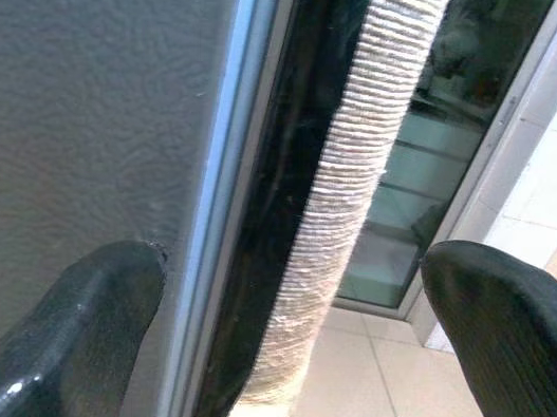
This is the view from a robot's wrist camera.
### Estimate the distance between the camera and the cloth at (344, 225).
10.5cm

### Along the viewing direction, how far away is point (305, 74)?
8.5cm

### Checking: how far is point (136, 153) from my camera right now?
9.7cm

